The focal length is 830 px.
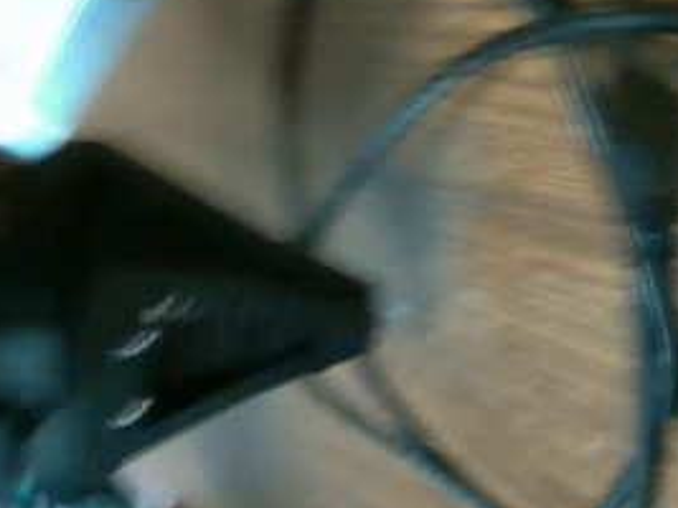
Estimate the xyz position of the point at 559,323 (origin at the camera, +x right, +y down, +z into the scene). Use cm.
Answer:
(5.1, 1.6, 18.4)

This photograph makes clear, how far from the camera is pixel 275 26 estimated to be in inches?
9.59

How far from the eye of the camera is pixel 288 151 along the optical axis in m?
0.263

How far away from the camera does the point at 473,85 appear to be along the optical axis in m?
0.182

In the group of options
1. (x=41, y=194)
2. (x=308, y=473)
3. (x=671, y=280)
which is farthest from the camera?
(x=308, y=473)

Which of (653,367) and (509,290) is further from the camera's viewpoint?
(509,290)

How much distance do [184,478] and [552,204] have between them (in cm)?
41.2

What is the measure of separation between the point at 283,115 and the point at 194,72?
0.057m

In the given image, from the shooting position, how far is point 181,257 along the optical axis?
18.1 cm

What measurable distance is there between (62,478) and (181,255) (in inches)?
2.31

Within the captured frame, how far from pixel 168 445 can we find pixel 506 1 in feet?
1.394

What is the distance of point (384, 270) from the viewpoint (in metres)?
0.241

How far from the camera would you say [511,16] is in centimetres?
16.6

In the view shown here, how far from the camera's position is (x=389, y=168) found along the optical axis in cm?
22.0

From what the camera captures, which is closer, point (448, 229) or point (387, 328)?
point (448, 229)

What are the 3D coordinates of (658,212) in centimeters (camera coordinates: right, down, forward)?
(6.1, -0.8, 15.1)

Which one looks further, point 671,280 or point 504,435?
point 504,435

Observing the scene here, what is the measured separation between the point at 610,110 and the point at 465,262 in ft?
0.211

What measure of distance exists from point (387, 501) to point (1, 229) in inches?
7.10

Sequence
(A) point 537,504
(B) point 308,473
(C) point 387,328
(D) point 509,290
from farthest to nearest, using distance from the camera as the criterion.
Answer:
(B) point 308,473 > (C) point 387,328 > (A) point 537,504 > (D) point 509,290

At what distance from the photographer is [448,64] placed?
7.35 inches

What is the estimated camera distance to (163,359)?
0.191m

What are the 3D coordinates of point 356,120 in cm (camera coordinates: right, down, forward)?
(0.5, -3.6, 22.5)
